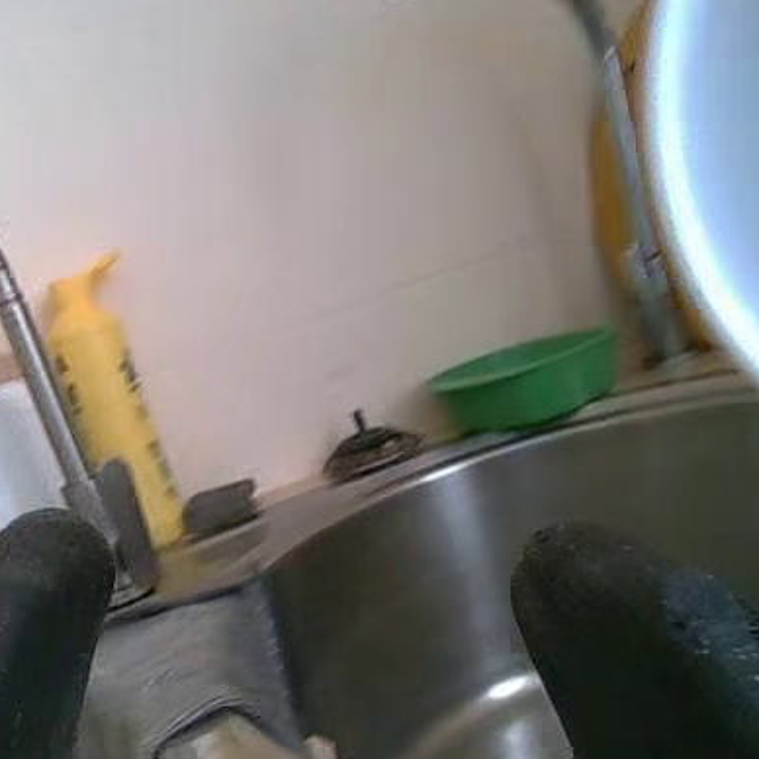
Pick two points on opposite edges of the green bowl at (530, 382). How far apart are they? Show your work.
Real span ~ 12.1 cm
Opposite edges: (446, 404), (615, 362)
Span in the image = sqrt((615 - 446)**2 + (404 - 362)**2) = 174 px
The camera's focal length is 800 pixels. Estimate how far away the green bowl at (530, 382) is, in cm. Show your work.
Distance from the camera = focal length * real span / span in the image = 800 * 12.1 / 174 = 55.6 cm
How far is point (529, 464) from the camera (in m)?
0.526
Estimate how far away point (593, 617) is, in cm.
8.3
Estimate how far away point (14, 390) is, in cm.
48.8
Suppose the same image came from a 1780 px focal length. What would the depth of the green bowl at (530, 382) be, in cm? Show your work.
Distance from the camera = focal length * real span / span in the image = 1780 * 12.1 / 174 = 123.8 cm
